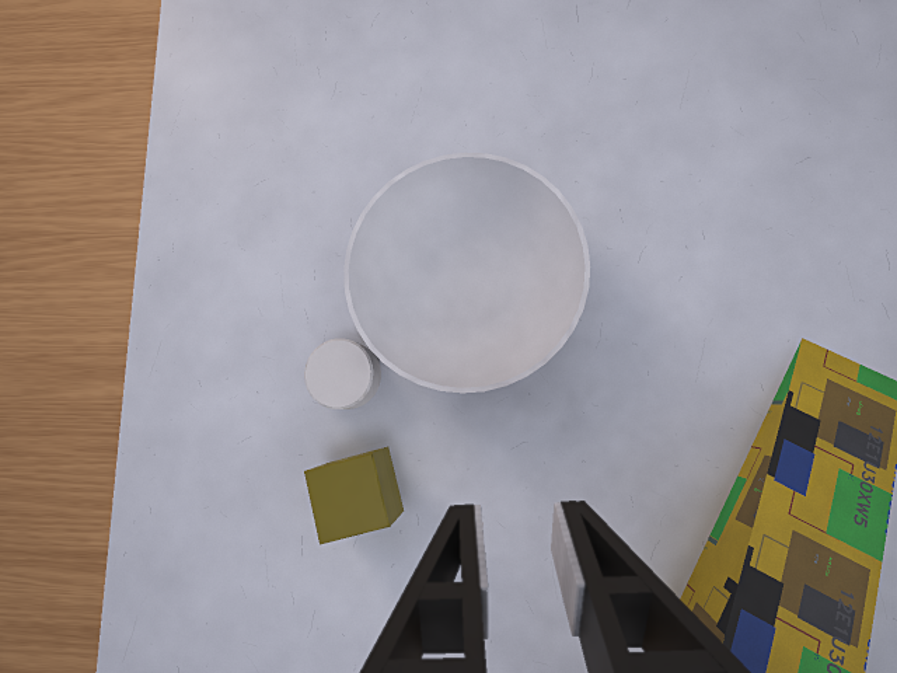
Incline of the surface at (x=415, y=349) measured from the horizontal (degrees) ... 44
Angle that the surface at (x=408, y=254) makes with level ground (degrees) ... 30
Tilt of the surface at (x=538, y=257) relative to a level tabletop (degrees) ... 35
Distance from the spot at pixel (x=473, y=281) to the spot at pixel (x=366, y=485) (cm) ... 14.4
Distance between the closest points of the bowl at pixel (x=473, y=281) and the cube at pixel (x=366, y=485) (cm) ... 4.6
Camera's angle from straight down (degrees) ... 10
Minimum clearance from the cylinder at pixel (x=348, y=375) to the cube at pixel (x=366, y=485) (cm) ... 2.9
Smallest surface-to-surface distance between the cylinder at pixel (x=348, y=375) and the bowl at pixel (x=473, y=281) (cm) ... 1.1
